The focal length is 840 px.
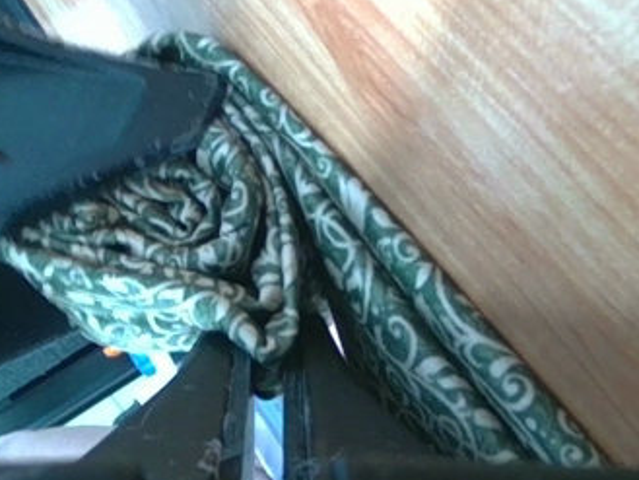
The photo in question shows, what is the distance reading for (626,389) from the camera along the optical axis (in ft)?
0.258

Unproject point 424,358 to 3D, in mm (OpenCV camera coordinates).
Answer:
(13, 15, 107)

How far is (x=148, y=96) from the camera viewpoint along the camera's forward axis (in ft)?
0.434

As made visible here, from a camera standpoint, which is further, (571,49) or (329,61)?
(329,61)

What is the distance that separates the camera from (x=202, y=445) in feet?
0.273

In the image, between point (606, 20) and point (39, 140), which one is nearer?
point (606, 20)

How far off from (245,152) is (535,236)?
2.54 inches

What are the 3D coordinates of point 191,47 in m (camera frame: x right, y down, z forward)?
(-0.021, -0.032, 0.137)

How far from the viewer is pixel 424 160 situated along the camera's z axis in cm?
9.0

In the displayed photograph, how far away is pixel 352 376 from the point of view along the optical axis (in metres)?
0.107

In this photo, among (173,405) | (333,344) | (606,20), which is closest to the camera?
(606,20)

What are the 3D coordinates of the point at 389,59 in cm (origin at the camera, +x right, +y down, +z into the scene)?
(0.7, -1.8, 8.3)

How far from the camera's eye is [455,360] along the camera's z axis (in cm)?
10.6

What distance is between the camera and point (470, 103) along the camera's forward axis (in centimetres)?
7.3

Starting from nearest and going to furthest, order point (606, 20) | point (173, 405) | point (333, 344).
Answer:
point (606, 20) → point (173, 405) → point (333, 344)

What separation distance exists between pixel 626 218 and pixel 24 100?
0.105 metres

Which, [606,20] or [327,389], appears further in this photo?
[327,389]

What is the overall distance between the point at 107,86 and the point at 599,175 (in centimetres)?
9.3

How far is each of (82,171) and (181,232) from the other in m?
0.018

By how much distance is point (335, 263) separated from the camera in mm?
120

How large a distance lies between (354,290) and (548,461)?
0.034 metres

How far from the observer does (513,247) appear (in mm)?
83
